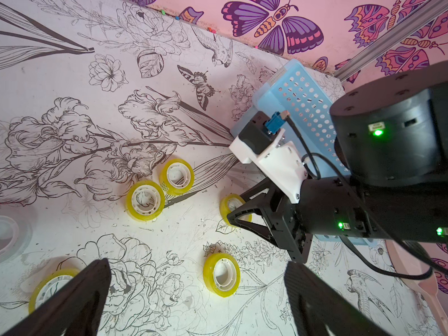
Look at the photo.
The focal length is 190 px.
Q: To move the big yellow tape roll @ (144,200) onto the spot of the small yellow tape roll @ (221,267) by the shortest path, which way does it go in the image, right or left?
A: right
Q: Interpolating halfway from the big yellow tape roll @ (144,200) toward the small yellow tape roll @ (221,267), is the new point to the right or left of where you started?
A: right
Q: Which side of the blue basket @ (292,92) do I nudge, left or right, so it ends up closer to the middle of the image?
A: right
